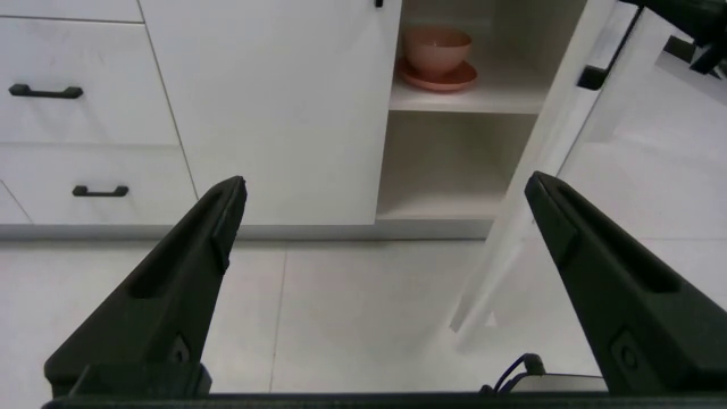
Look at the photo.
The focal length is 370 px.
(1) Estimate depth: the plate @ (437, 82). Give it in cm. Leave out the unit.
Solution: 73.4
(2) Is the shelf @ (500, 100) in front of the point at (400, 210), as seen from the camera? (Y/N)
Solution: Y
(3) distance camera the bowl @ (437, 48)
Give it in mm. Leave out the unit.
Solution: 709
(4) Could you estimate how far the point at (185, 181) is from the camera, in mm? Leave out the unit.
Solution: 748
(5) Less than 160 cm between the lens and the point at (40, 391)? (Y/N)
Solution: Y
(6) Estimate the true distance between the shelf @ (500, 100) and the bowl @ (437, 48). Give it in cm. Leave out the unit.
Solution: 15.9
